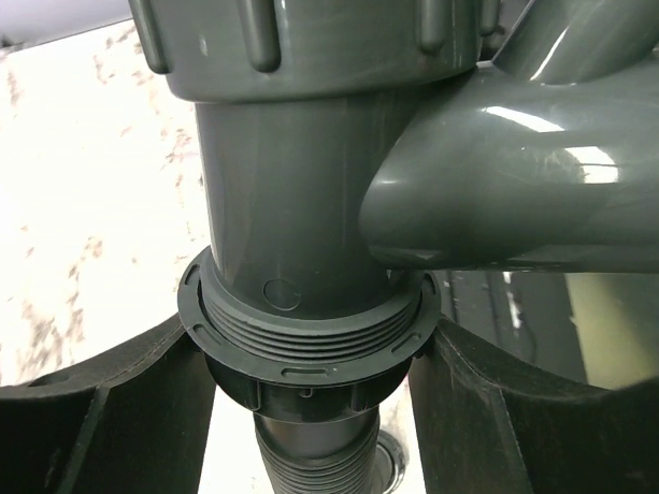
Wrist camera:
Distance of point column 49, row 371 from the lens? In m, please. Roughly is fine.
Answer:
0.60 meters
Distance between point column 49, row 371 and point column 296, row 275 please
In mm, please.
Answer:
672 millimeters
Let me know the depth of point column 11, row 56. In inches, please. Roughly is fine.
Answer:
30 inches
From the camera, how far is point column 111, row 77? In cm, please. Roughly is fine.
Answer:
70 centimeters
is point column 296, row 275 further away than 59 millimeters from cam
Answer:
yes
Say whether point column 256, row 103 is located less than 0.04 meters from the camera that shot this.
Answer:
no
